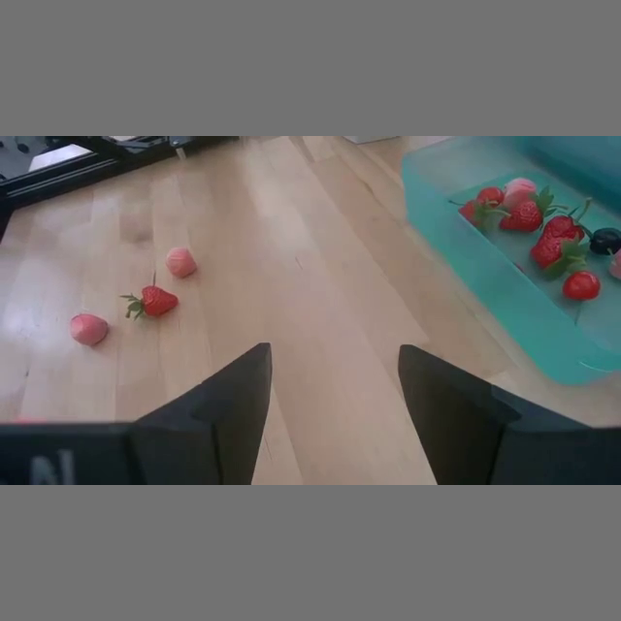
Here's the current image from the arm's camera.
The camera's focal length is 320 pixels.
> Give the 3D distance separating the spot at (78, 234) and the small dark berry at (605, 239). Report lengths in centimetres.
62.7
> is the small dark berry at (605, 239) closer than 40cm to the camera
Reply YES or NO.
YES
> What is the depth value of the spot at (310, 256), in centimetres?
35.1
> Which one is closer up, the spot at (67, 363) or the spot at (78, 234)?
spot at (67, 363)
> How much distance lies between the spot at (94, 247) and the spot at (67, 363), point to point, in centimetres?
18.2
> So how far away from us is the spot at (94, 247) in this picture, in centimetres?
42.6
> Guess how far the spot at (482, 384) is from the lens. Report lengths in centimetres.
7.4
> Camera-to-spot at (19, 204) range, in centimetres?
51.9
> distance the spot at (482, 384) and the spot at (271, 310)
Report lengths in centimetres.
25.6
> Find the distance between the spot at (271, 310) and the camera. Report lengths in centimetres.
31.7
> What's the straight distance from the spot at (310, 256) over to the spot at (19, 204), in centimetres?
52.6
